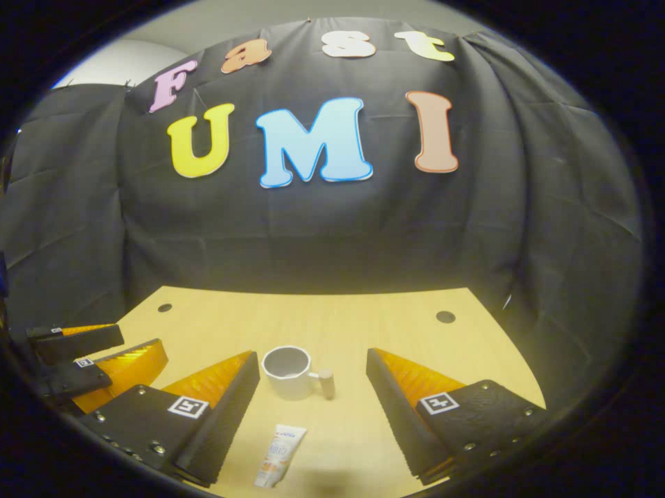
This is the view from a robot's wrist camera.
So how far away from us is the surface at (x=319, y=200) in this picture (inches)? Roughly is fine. 25 inches
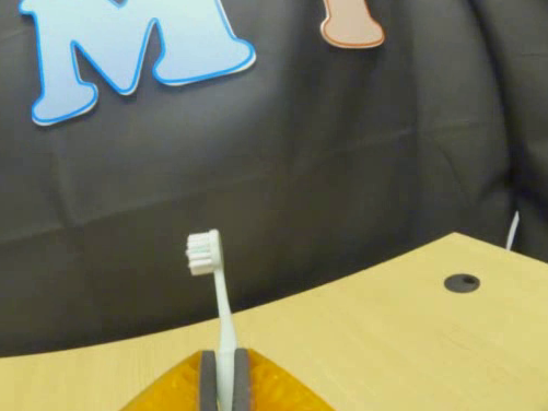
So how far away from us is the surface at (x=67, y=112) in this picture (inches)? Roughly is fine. 18 inches
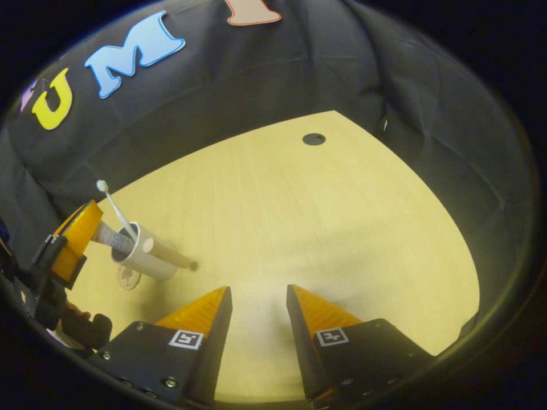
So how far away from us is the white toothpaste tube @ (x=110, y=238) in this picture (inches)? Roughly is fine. 7 inches
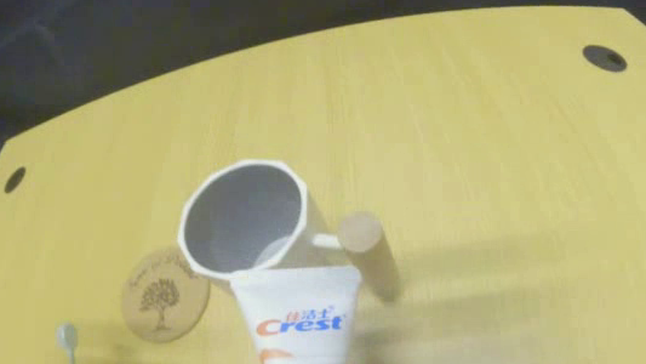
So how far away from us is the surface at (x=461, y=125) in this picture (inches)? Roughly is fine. 13 inches
